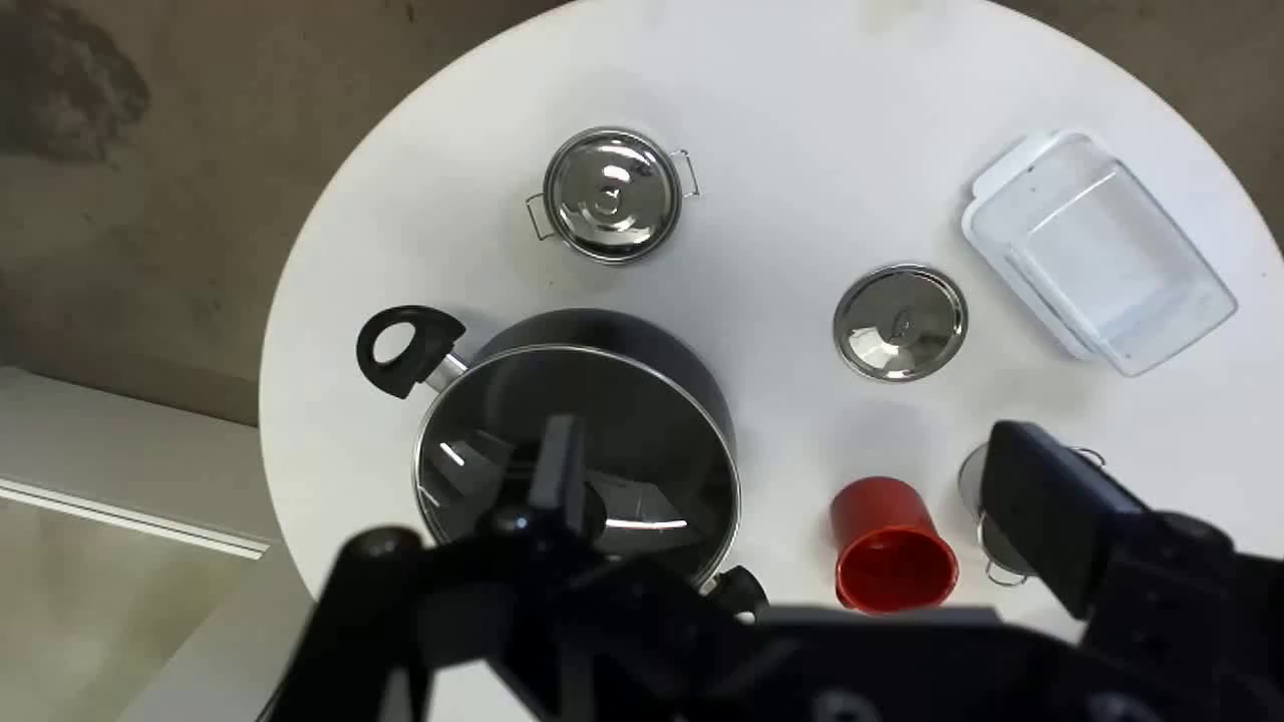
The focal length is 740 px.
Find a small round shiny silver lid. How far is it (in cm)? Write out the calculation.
Location: (903, 309)
Edges: (840, 353), (960, 293)
Apparent size = sqrt((960 - 840)^2 + (353 - 293)^2) = 134 px
True size: about 9.7 cm
Depth = focal length * true size / apparent size = 740 * 9.7 / 134 = 53.6 cm
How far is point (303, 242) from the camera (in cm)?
62.7
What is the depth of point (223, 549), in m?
1.357
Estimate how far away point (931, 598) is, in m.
0.573
